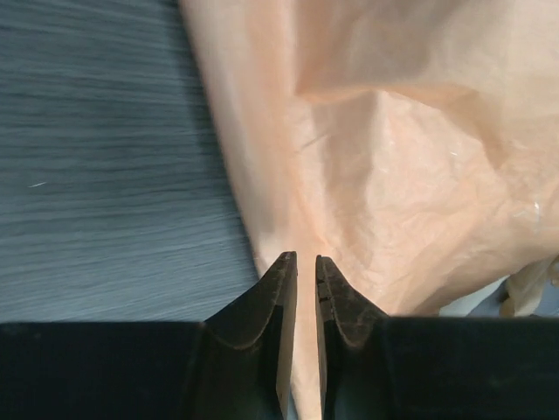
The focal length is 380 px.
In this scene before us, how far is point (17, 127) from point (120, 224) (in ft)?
0.150

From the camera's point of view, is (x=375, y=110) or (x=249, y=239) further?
(x=249, y=239)

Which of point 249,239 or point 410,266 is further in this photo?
point 410,266

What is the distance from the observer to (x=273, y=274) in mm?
115

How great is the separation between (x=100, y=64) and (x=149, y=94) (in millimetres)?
17

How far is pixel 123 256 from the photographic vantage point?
15.4 centimetres

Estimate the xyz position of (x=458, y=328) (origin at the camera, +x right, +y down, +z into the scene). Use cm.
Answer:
(1.6, 1.1, 3.2)

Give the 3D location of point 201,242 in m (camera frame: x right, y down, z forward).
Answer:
(-0.034, 0.014, 0.170)

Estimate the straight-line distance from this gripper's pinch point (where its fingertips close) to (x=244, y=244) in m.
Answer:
0.043

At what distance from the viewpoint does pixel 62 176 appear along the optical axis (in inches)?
5.04

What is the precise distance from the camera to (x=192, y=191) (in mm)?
155

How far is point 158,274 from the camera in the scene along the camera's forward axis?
0.548 ft

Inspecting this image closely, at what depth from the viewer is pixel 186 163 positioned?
0.147 metres

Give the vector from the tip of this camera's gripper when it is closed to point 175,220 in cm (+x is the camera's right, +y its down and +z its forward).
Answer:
(-5.1, -1.5, 0.8)

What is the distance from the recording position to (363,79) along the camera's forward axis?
14.7cm

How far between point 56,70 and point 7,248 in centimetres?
6.2

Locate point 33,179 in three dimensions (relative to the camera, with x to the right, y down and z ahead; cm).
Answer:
(-7.7, -0.9, 12.4)

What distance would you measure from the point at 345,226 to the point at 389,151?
4.4 centimetres

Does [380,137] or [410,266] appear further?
[410,266]

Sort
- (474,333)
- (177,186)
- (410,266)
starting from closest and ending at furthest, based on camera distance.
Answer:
(474,333) < (177,186) < (410,266)

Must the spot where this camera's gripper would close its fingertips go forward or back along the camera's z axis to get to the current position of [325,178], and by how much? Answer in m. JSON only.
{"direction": "forward", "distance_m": 0.023}

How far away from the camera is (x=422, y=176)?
0.183 meters

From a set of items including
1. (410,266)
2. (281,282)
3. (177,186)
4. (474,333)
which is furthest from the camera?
(410,266)

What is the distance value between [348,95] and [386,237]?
0.080m

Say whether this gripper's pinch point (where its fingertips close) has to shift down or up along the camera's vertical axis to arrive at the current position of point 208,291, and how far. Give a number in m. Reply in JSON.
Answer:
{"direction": "down", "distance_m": 0.021}

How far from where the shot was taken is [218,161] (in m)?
0.154

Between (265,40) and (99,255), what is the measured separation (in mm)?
101
